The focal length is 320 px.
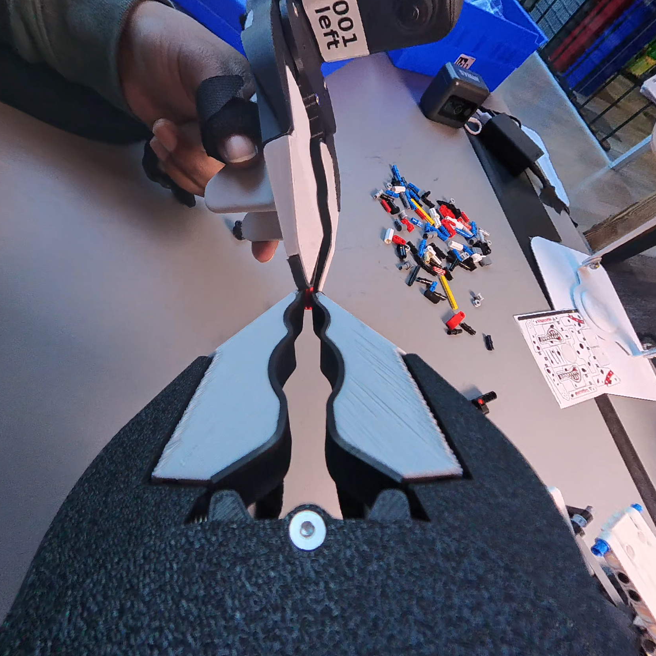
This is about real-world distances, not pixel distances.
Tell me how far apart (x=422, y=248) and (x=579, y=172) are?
3.45 m

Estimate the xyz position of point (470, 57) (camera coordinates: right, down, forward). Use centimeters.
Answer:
(24.0, -46.0, 55.3)

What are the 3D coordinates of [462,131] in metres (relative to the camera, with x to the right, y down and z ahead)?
(0.215, -0.318, 0.525)

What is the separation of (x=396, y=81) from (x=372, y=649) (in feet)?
2.08

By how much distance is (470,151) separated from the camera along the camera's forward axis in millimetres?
507

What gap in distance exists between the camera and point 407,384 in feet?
0.28

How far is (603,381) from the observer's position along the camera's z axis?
1.282ft

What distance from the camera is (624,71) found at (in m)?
3.64

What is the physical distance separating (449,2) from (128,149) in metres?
0.24

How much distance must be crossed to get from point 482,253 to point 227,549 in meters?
0.42

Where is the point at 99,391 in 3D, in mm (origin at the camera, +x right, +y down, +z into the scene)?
(-133, 37, 177)

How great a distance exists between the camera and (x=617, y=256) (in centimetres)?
173.9

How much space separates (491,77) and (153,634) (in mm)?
837

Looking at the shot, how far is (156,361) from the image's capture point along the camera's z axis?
196mm

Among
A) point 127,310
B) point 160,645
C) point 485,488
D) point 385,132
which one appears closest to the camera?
point 160,645

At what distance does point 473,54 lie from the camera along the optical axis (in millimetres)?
547

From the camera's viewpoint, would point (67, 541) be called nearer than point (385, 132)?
Yes

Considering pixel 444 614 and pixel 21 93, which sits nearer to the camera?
pixel 444 614

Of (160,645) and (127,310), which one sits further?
(127,310)

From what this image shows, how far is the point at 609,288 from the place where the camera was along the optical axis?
1.639ft

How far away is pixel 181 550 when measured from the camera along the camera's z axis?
4.8 centimetres

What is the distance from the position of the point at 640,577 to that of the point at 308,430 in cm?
19.3

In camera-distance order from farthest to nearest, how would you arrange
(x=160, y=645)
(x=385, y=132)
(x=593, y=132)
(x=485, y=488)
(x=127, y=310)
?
(x=593, y=132) → (x=385, y=132) → (x=127, y=310) → (x=485, y=488) → (x=160, y=645)
